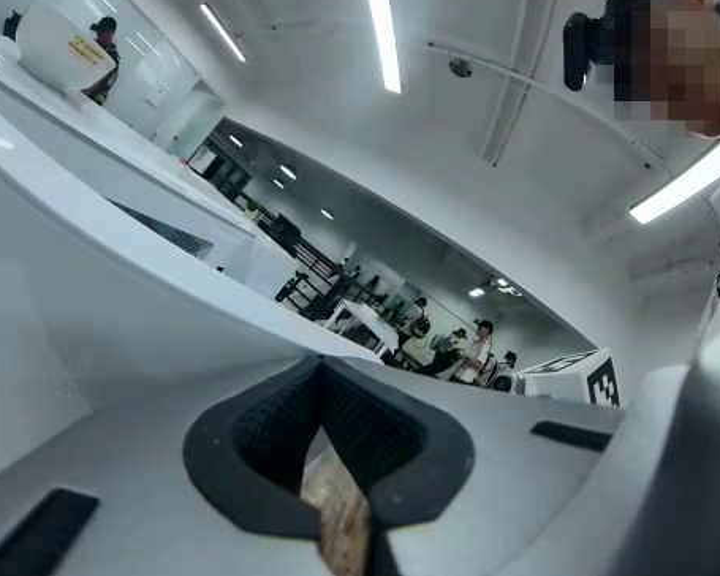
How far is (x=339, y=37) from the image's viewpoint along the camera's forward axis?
7.069ft

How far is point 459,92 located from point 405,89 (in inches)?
31.01

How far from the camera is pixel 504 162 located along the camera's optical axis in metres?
2.75

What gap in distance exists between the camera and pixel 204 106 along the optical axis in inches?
137.98

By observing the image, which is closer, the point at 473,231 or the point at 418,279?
the point at 473,231

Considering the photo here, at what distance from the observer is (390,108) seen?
3.06 m

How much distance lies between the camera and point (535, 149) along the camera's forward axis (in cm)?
227.1

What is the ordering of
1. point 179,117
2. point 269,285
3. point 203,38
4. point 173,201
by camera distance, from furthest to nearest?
point 179,117, point 203,38, point 269,285, point 173,201

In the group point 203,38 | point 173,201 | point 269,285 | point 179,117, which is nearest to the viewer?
point 173,201

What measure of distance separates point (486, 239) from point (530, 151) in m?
1.22

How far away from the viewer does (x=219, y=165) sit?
2796mm

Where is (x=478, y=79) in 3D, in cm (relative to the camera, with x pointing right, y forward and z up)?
(140.1, 192.0, 215.3)

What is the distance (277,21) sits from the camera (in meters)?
2.18

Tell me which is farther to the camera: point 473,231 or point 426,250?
point 426,250

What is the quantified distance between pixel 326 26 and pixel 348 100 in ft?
4.08

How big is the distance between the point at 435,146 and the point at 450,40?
1440 mm

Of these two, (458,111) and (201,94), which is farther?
(201,94)

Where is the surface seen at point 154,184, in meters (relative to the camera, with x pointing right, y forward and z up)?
(-0.164, 0.137, 0.078)

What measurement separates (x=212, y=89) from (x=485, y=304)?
6.99m

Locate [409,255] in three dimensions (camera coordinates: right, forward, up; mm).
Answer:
(961, 4649, 614)

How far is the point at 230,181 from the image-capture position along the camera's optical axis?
4312mm

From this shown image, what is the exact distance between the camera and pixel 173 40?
1.88 metres

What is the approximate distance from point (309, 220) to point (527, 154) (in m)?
3.95
